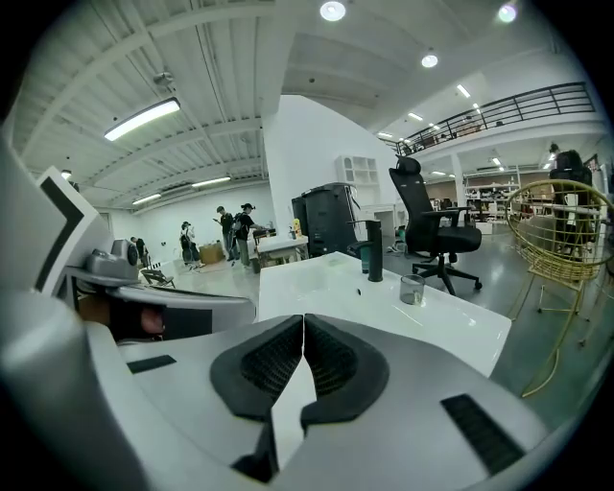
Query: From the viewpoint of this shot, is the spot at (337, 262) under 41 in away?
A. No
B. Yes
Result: B.
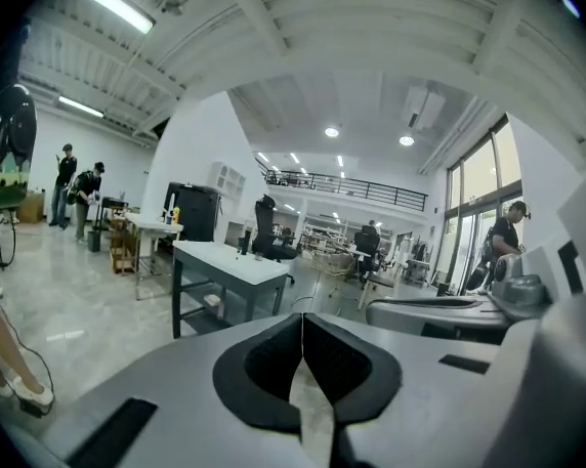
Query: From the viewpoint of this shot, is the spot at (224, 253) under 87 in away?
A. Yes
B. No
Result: A.
